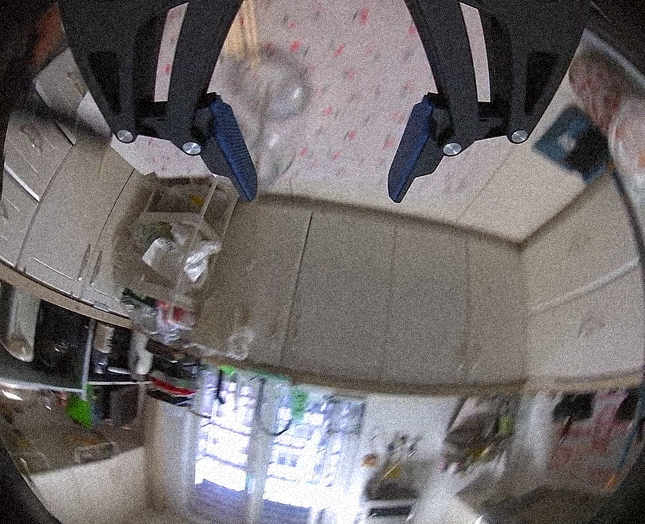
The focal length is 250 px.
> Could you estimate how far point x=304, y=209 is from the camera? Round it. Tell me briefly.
I'd say 1.10 m.
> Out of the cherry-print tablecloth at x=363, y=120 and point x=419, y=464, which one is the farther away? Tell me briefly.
Point x=419, y=464, I'd say.
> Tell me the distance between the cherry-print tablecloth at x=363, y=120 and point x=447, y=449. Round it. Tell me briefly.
Best guess: 1.69 m.
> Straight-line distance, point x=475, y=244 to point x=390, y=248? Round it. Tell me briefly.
Around 0.46 m.
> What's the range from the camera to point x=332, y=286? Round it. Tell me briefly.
Around 0.97 m.
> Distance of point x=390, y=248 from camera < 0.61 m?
No.
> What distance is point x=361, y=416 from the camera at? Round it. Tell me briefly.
Roughly 1.25 m.
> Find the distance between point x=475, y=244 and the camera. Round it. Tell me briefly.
It's roughly 1.05 m from the lens.
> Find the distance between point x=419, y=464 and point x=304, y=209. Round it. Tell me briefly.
That's roughly 1.65 m.
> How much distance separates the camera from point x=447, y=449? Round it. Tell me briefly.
That's 1.05 m.
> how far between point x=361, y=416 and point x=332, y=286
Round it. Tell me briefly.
Around 0.88 m, point to point.
